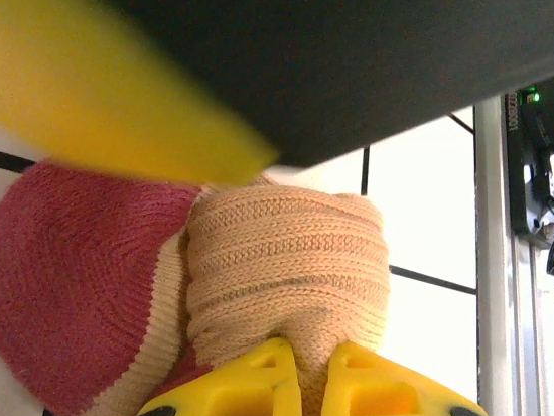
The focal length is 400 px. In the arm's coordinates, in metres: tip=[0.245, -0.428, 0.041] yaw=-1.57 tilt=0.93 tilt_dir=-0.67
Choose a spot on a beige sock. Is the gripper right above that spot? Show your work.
Beige sock: at (285, 268)
Spot straight below the gripper: (224, 352)
Gap right in the picture ~ -0.009 m (measured parallel to the ground, though from here the point appears right of the landing spot)
Gap up in the picture ~ 0.021 m
Picture right, in the arm's axes = (cos(yaw), sin(yaw)) = (cos(-1.57), sin(-1.57)) = (0.001, -1.000)
Picture up, in the arm's axes = (-sin(yaw), cos(yaw)) = (1.000, 0.001)
Move = gap right * picture right + gap up * picture up = -0.009 * (0.001, -1.000) + 0.021 * (1.000, 0.001) = (0.021, 0.009) m
Goal = tip + move = (0.245, -0.428) + (0.021, 0.009) = (0.266, -0.419) m
Length of the move = sqrt(0.021**2 + 0.009**2) = 0.023 m
Lined up (within 0.02 m)? 0.023 >= 0.02, so no
